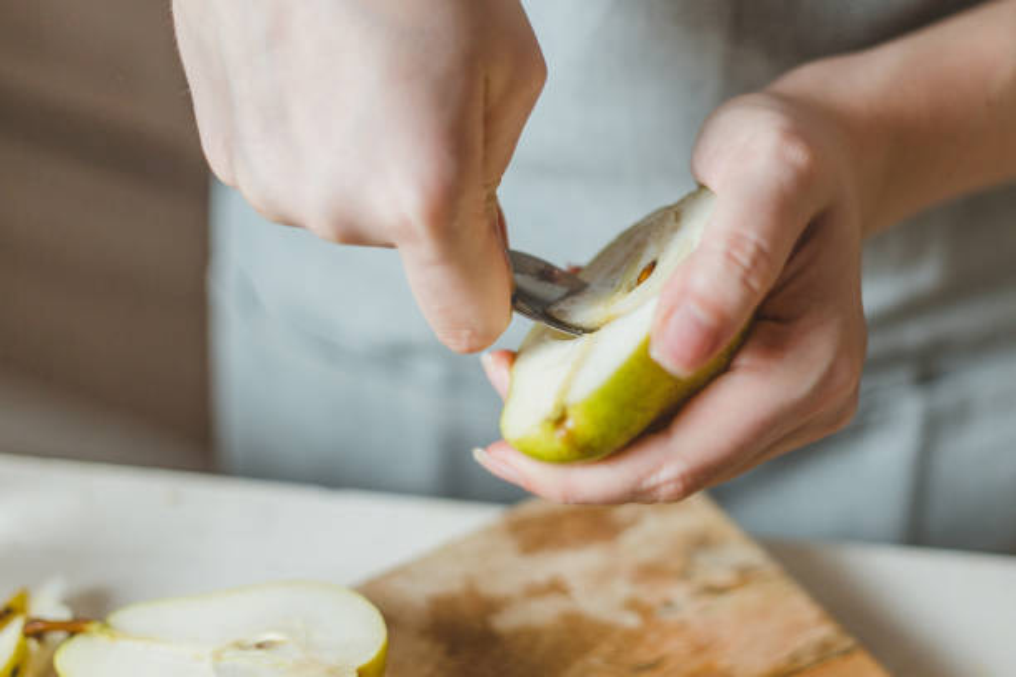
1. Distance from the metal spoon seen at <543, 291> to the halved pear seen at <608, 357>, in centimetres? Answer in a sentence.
Going straight from the halved pear seen at <608, 357> to the metal spoon seen at <543, 291> covers 3 centimetres.
